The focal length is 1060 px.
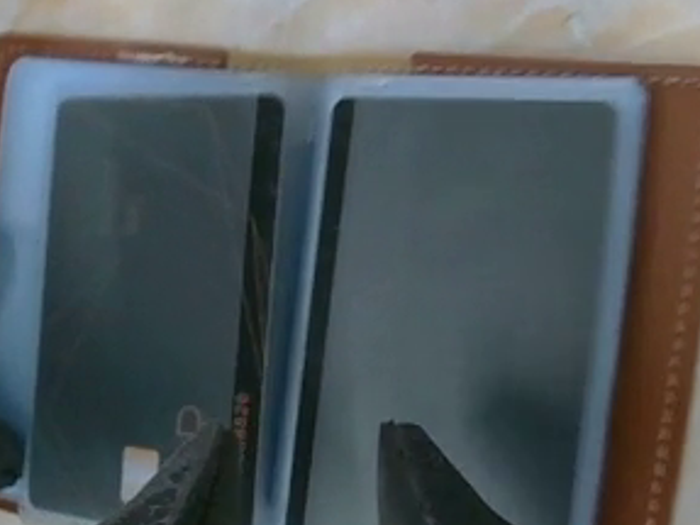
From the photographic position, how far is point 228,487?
131mm

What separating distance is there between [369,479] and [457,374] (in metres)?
0.026

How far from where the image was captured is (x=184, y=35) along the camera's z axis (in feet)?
0.737

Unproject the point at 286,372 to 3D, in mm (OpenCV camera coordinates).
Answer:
(-12, 21, 199)

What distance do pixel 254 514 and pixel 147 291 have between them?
1.91 inches

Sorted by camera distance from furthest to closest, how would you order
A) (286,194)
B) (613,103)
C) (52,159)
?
(52,159) → (286,194) → (613,103)

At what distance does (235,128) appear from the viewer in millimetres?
204

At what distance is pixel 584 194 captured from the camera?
0.179m

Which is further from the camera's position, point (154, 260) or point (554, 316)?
point (154, 260)

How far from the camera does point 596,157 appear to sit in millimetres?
179

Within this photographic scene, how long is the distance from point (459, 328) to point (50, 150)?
97 mm

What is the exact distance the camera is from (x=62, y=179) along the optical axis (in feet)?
0.721

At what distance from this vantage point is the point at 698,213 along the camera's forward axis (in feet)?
0.605

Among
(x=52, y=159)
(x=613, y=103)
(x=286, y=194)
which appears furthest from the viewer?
(x=52, y=159)

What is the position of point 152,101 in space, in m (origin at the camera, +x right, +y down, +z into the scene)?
(-0.040, -0.032, 0.214)

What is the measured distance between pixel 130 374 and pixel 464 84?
87 millimetres

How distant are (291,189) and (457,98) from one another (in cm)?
3.6

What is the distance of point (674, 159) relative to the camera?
18.5cm

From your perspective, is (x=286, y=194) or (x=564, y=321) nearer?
(x=564, y=321)

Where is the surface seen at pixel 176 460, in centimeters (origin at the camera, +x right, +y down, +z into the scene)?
(-2.1, 2.4, 12.6)

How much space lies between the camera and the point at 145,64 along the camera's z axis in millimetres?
224

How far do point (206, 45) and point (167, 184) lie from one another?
0.033m

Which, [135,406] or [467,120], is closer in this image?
[467,120]
